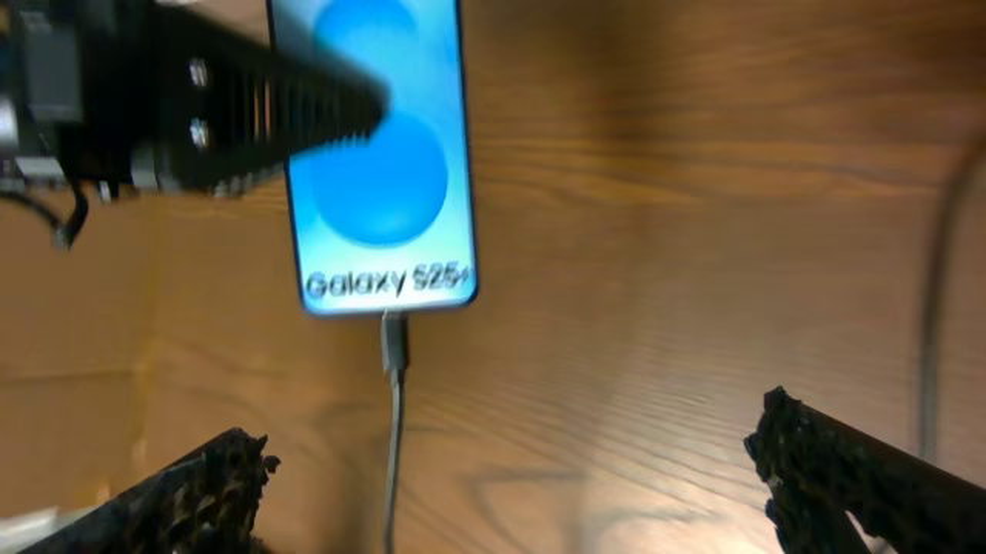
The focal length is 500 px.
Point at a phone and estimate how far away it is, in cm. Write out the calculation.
Location: (381, 186)
Endpoints: (290, 159), (466, 146)
Size in pixels = sqrt((466 - 290)^2 + (159 - 146)^2) = 176 px
Actual size ≈ 6.9 cm
Distance from the camera = focal length * actual size / size in pixels = 500 * 6.9 / 176 = 19.6 cm
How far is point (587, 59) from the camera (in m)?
0.35
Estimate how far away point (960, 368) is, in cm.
22.3
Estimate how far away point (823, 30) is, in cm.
26.3
